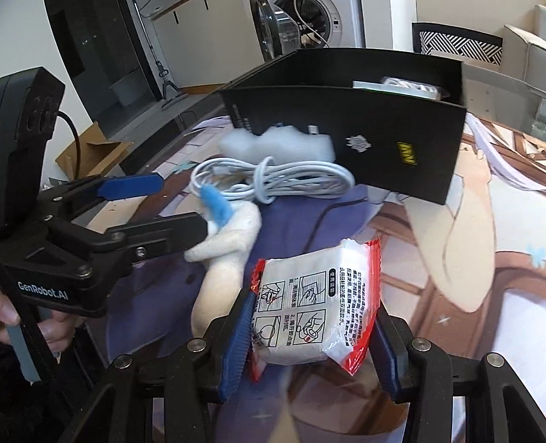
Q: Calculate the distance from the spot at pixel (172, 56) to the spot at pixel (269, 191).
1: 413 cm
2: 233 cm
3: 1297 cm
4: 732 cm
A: 2
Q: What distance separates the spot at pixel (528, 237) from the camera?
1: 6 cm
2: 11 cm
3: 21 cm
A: 2
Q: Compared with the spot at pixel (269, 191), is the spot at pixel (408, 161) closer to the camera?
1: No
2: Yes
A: 2
